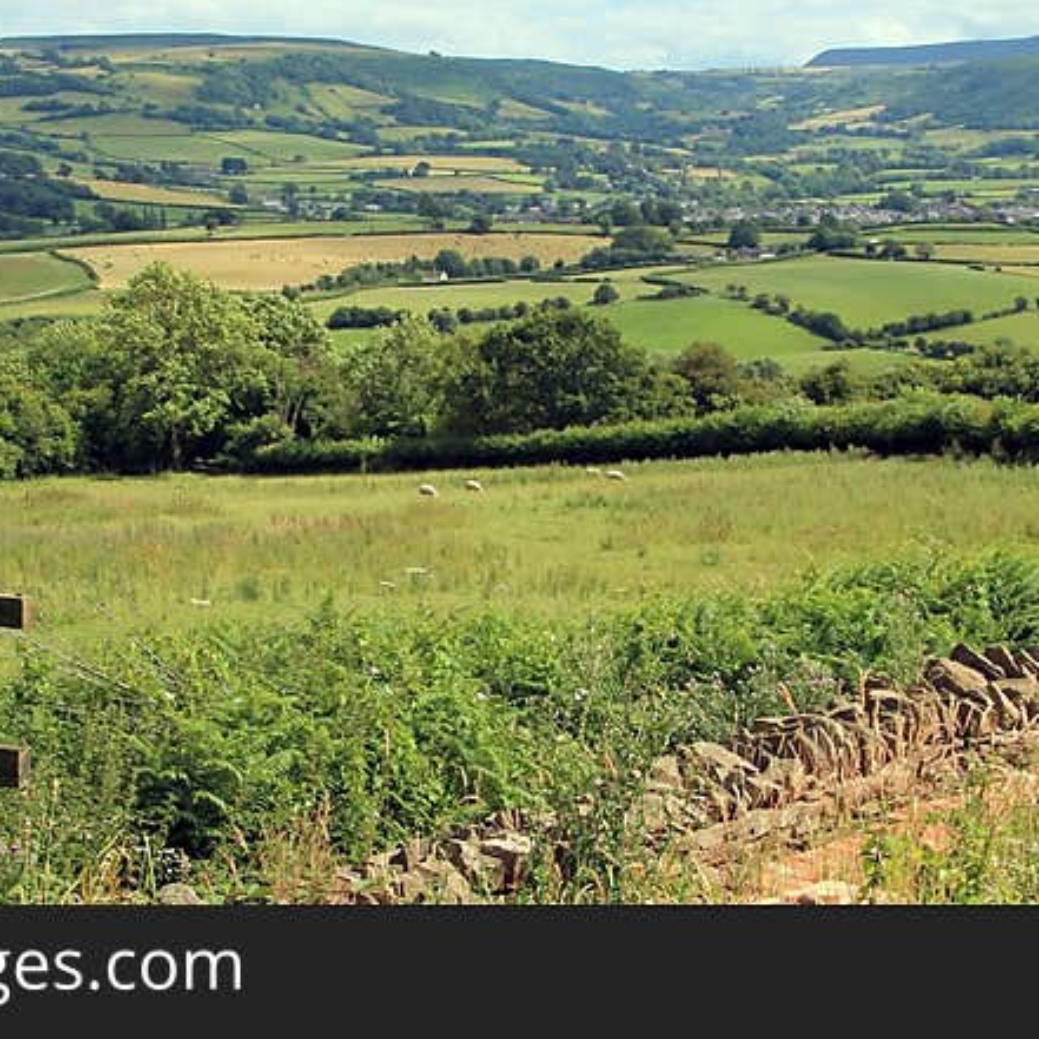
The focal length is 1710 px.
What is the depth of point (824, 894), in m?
7.22
